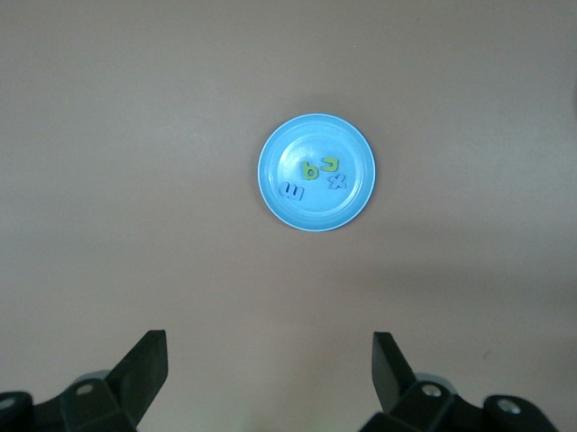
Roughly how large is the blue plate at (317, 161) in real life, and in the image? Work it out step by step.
Physical size ≈ 19.9 cm
Opposite edges: (316, 113), (316, 230)
Size in the image = 230 - 113 = 117 px
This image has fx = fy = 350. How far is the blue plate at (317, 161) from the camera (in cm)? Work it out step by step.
Distance = focal length · physical size / size in the image = 350 · 19.9 / 117 = 59.5 cm
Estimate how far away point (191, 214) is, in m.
0.642
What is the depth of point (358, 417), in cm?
67.2
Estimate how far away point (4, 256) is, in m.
0.677
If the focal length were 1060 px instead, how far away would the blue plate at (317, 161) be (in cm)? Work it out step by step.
Distance = focal length · physical size / size in the image = 1060 · 19.9 / 117 = 180.3 cm
